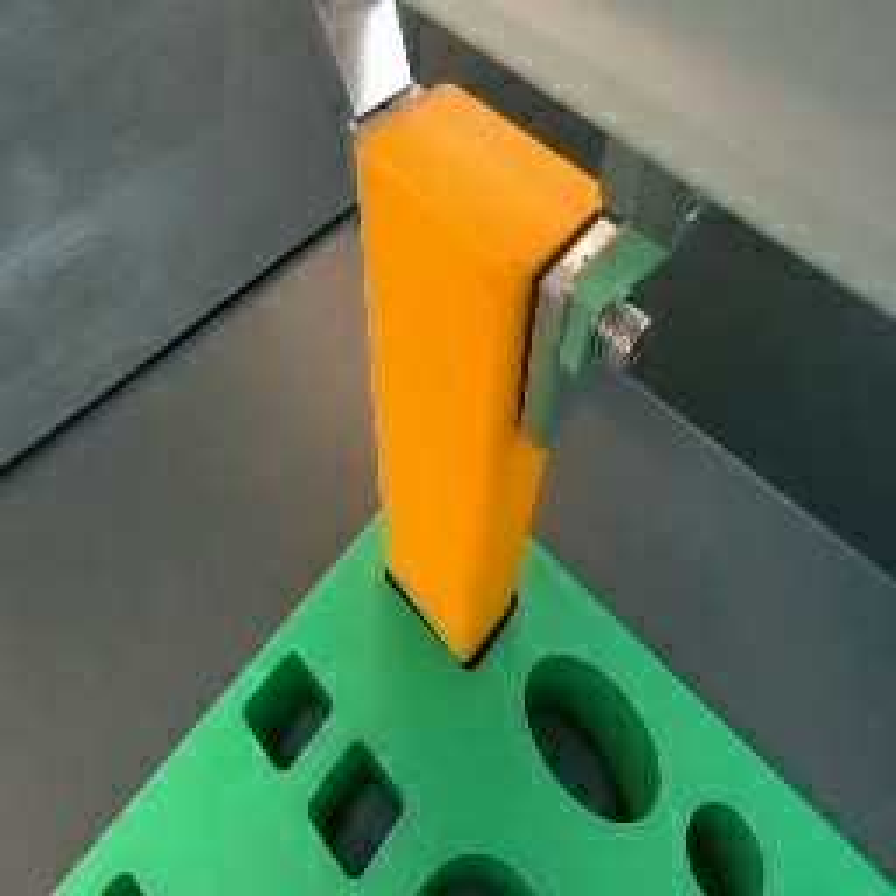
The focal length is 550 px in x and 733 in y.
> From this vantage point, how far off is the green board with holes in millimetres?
211
